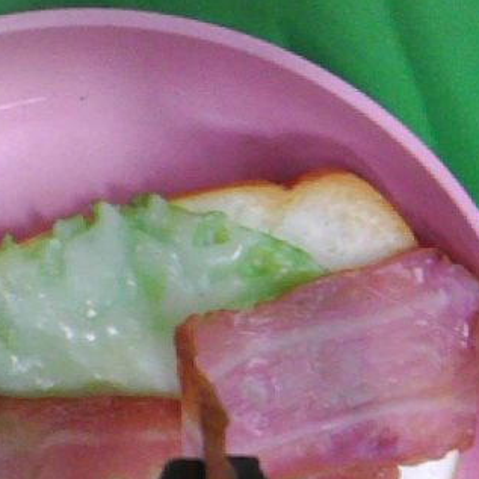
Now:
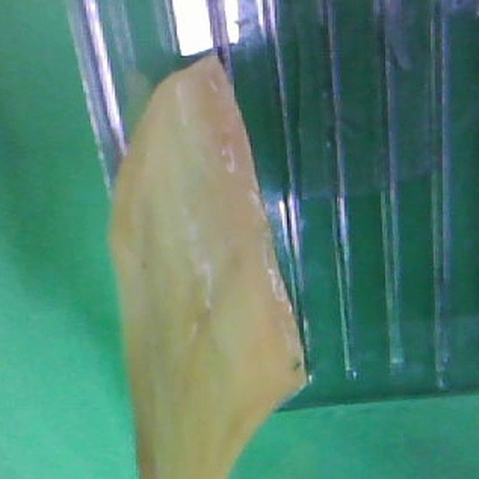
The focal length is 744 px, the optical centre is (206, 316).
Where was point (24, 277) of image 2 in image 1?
out of view
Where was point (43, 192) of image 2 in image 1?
out of view
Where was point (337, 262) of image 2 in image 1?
out of view
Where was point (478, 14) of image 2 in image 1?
out of view
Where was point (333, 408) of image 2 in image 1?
out of view
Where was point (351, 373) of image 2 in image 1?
out of view
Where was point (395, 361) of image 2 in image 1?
out of view
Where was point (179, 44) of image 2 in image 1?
out of view
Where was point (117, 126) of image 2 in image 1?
out of view
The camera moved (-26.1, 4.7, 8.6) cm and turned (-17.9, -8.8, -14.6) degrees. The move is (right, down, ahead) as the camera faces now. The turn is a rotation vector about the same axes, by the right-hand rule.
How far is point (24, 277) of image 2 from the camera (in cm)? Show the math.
Match in image 1: out of view, so can't triangulate
Estimated depth: about 18.6 cm
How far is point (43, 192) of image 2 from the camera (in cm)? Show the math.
Match in image 1: out of view, so can't triangulate
Estimated depth: about 17.6 cm
